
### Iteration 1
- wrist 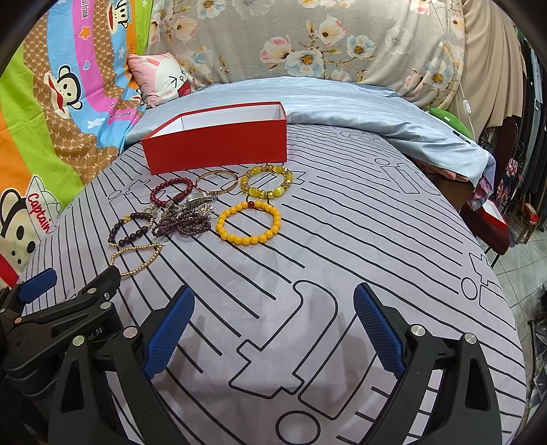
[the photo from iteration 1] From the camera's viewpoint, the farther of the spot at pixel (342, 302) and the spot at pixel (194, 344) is the spot at pixel (342, 302).

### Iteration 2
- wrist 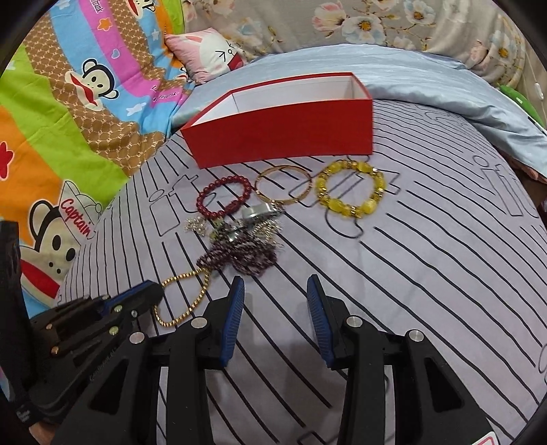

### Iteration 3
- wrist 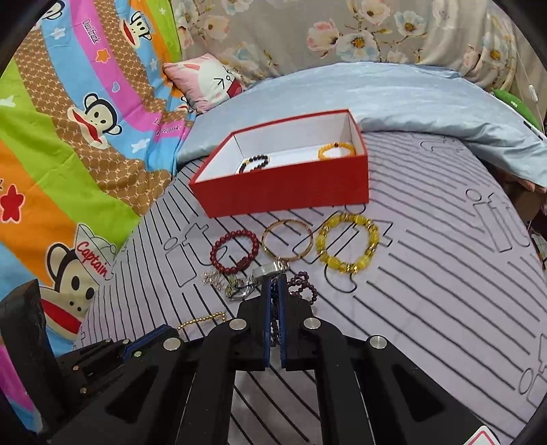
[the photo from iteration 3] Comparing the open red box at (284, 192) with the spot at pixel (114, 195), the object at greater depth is the spot at pixel (114, 195).

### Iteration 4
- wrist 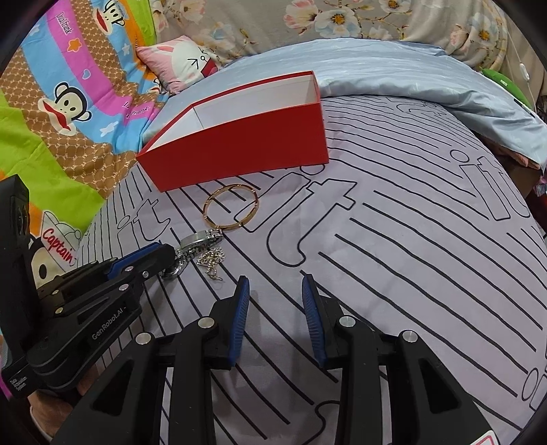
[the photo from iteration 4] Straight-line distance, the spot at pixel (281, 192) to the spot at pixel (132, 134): 50.8 cm.

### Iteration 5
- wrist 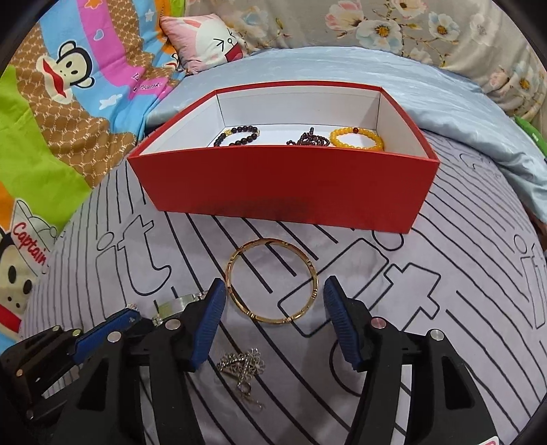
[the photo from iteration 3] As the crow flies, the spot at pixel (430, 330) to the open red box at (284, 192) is 21.2 cm.
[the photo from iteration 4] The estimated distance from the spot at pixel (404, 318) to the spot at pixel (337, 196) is 11.1 cm.

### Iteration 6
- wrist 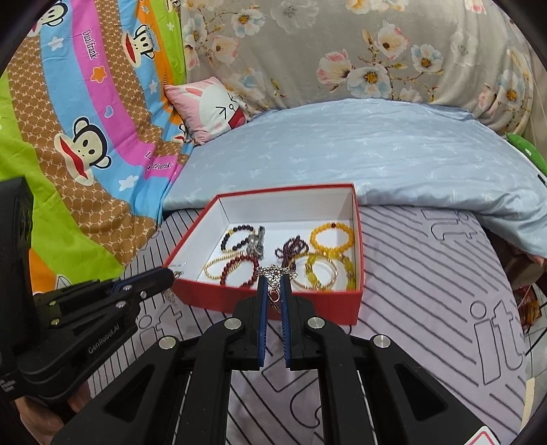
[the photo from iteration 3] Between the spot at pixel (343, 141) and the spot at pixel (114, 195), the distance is 52.7 cm.
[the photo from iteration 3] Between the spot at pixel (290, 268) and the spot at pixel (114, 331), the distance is 26.7 cm.
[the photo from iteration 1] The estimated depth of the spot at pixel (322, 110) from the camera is 44.3 cm.
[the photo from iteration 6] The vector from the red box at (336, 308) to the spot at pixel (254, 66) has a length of 111.8 cm.
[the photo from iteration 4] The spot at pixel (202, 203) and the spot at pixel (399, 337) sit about 21.1 cm from each other.
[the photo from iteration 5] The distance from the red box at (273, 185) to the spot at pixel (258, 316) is 8.2 cm.
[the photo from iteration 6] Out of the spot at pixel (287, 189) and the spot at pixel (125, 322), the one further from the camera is the spot at pixel (287, 189).
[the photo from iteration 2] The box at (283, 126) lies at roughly 20.6 cm from the camera.
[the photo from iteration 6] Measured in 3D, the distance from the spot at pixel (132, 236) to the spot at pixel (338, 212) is 48.5 cm.
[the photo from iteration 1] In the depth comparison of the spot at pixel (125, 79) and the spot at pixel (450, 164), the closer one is the spot at pixel (450, 164).
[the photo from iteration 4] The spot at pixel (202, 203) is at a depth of 21.9 cm.
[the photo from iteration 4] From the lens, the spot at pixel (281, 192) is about 19.5 cm away.
